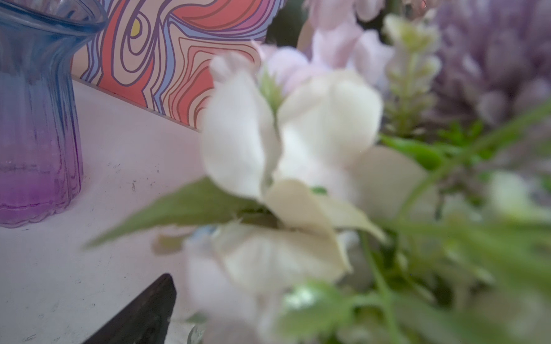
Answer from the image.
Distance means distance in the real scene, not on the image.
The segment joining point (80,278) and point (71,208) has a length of 9 centimetres.
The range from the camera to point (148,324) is 8 centimetres.
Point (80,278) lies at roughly 22 centimetres from the camera.
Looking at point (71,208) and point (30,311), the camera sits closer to point (30,311).
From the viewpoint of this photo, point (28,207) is 21 centimetres away.
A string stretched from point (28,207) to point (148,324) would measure 24 centimetres.
